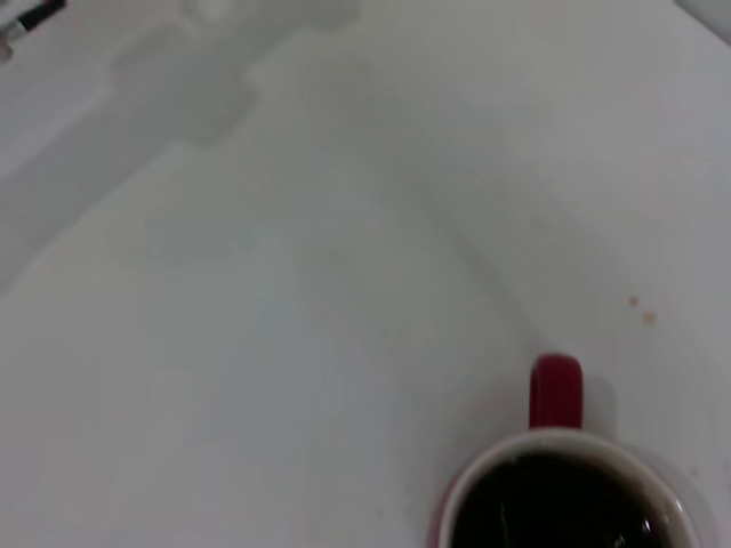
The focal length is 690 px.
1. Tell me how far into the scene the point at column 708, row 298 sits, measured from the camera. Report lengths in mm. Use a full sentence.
In camera coordinates, the point at column 708, row 298 has a depth of 332 mm.
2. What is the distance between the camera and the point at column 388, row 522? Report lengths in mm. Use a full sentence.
Seen from the camera, the point at column 388, row 522 lies at a depth of 304 mm.
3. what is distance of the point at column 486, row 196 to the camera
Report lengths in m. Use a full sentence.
Relative to the camera, the point at column 486, row 196 sits at a depth of 0.368 m.
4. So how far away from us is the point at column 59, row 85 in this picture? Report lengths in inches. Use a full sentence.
The z-distance from the camera to the point at column 59, row 85 is 17.2 in.
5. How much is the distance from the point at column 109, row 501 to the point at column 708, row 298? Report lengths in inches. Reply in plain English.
Straight-line distance, the point at column 109, row 501 to the point at column 708, row 298: 11.7 in.
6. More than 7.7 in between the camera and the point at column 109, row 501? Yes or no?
Yes
